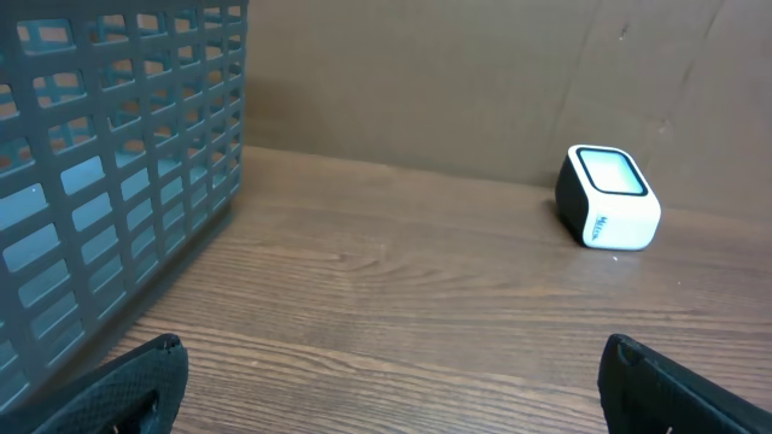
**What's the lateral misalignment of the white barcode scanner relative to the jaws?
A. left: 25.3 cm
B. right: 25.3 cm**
B

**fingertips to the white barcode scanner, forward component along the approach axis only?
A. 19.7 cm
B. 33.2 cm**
B

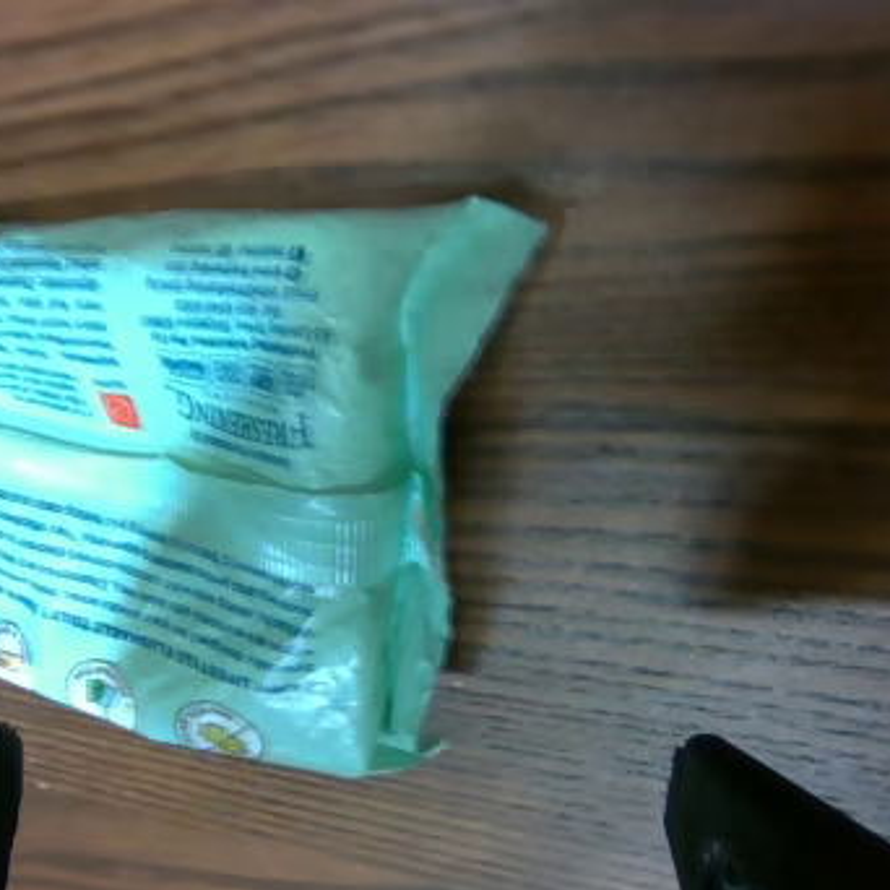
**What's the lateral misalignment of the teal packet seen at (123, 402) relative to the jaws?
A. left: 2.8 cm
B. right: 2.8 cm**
A

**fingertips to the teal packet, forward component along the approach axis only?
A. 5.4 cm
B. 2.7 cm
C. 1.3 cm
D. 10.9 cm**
B

